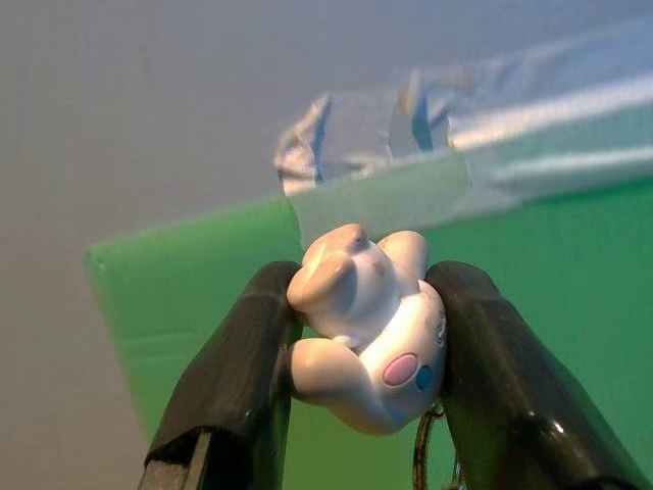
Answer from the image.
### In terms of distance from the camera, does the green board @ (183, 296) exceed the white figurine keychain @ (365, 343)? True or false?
True.

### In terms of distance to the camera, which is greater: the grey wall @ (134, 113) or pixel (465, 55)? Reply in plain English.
It's the grey wall @ (134, 113).

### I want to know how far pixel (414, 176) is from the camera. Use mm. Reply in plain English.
Roughly 131 mm from the viewpoint.

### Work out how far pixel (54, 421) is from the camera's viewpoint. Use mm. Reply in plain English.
186 mm or so.

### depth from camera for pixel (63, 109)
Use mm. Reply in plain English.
The depth is 158 mm.

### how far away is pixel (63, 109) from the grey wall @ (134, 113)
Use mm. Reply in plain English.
That's roughly 31 mm.

